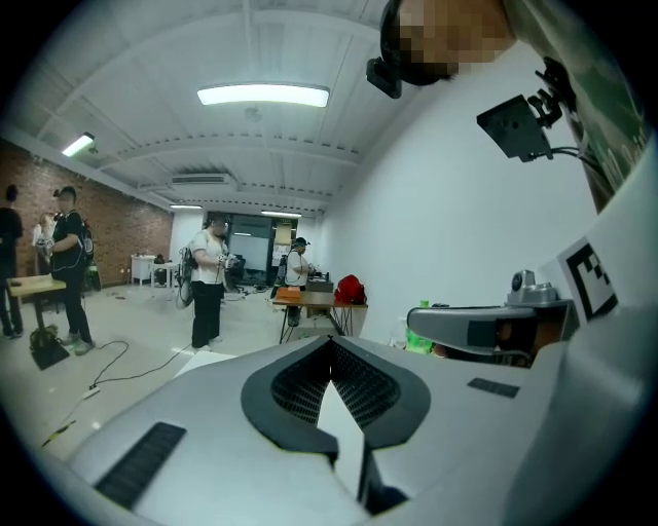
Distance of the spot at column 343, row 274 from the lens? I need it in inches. roughly 97 inches
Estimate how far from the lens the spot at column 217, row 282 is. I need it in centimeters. roughly 151 centimeters
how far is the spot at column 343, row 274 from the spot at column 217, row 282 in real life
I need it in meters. roughly 1.76 meters
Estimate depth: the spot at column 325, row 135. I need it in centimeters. roughly 183 centimeters
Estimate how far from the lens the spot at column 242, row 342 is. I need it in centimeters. roughly 177 centimeters
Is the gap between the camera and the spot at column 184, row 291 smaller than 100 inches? yes
